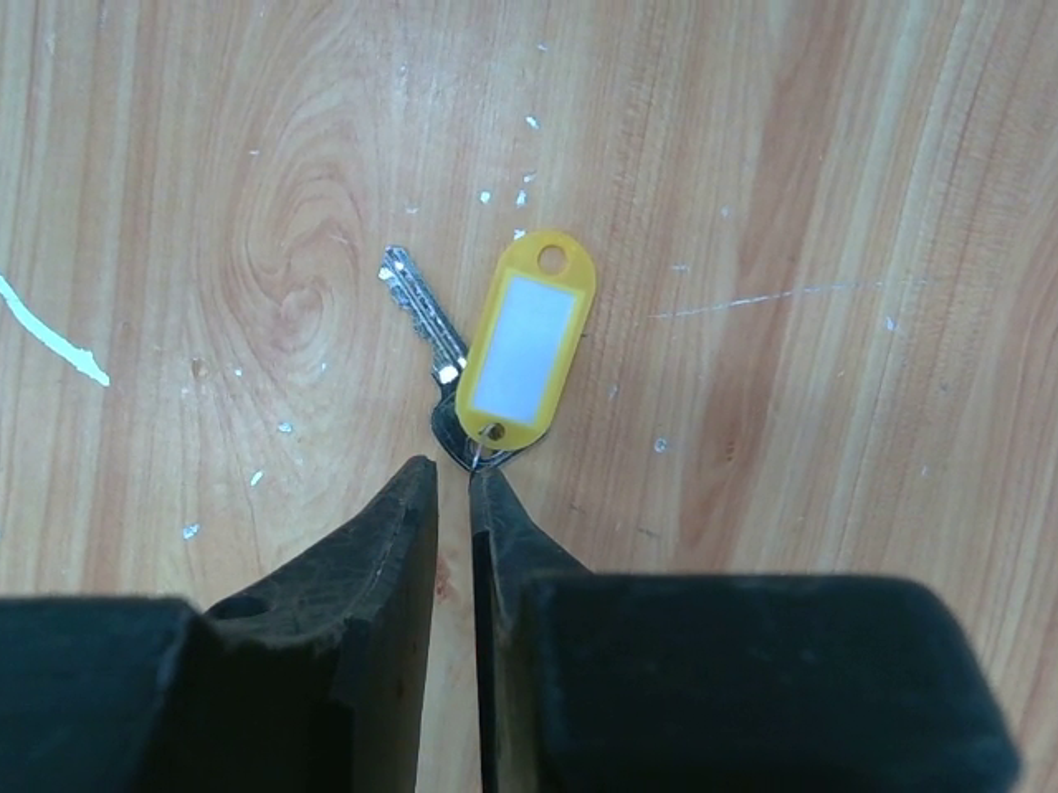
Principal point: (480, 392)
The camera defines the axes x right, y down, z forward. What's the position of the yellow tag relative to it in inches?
(0.5, -0.8, 6.0)
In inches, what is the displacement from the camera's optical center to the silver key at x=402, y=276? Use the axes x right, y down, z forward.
(-0.7, -1.0, 6.1)
